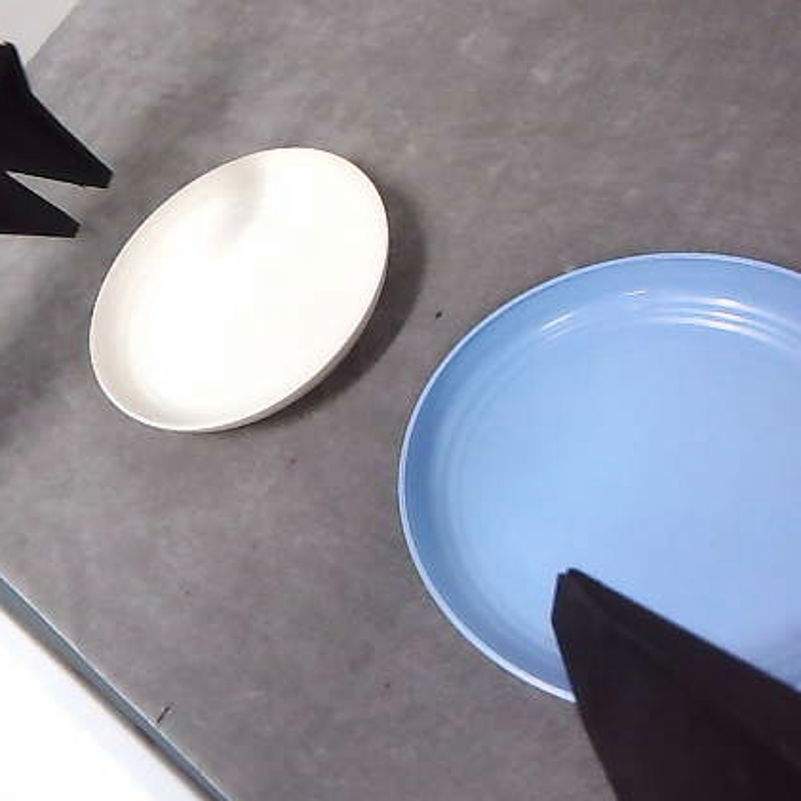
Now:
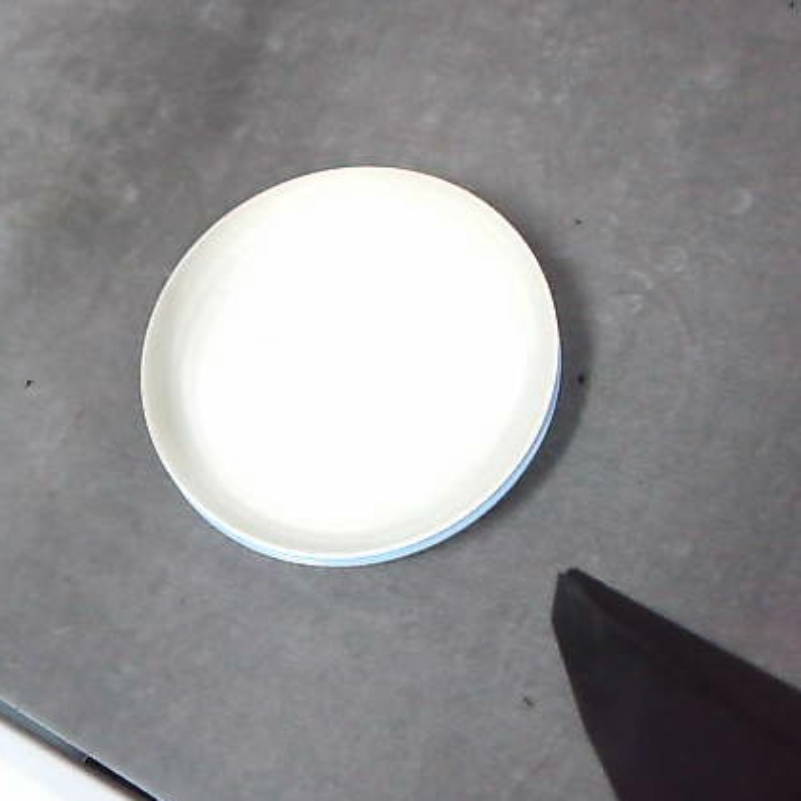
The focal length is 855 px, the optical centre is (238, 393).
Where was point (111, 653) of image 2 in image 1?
[304, 729]
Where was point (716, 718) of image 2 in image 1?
on the gripper
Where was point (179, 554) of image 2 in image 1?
[389, 630]
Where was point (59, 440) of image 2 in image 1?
[270, 486]
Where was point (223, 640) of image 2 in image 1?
[432, 738]
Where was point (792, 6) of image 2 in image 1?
out of view
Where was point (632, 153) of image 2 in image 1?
out of view
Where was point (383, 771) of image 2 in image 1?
out of view
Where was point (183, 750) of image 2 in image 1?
out of view
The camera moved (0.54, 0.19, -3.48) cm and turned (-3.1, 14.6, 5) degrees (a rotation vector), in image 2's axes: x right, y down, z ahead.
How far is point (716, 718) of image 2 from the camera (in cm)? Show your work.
Same point in image 1: it moves with the camera, so can't triangulate
Estimated depth ≈ 8.6 cm
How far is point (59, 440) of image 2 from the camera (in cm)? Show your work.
Same point in image 1: (270, 486)
Lens distortion: small
Corrected for the turn = (270, 486) rotated by (3.1, -14.6, -5) degrees = (56, 447)
Parallax in y = 447 - 440 = 7 px, too small to triangulate
Estimated depth ≈ 47.9 cm
